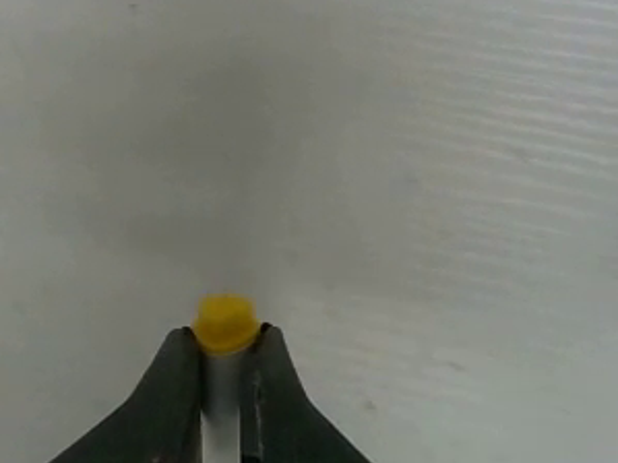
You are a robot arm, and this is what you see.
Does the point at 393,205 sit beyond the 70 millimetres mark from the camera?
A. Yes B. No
A
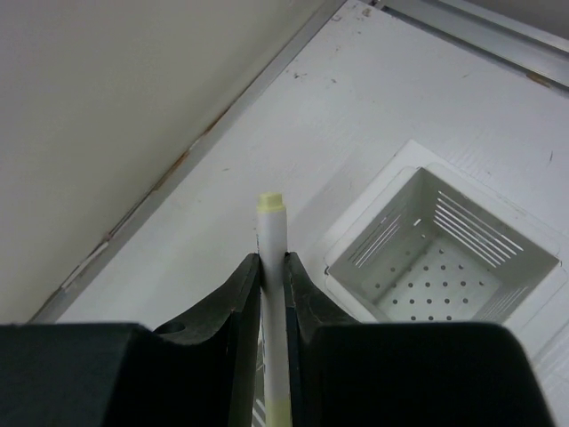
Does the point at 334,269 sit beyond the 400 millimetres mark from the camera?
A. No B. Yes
A
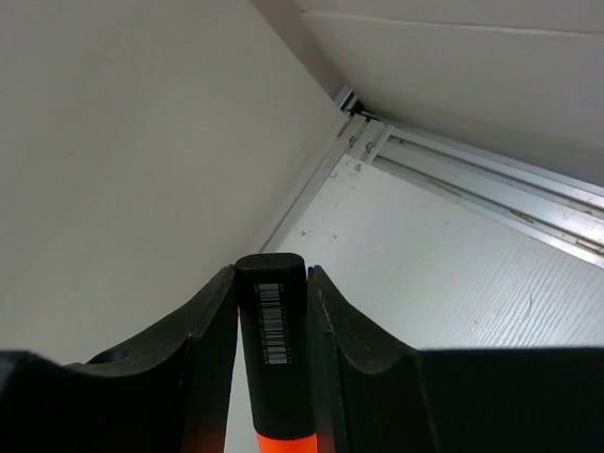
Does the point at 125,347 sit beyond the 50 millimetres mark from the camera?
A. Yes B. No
A
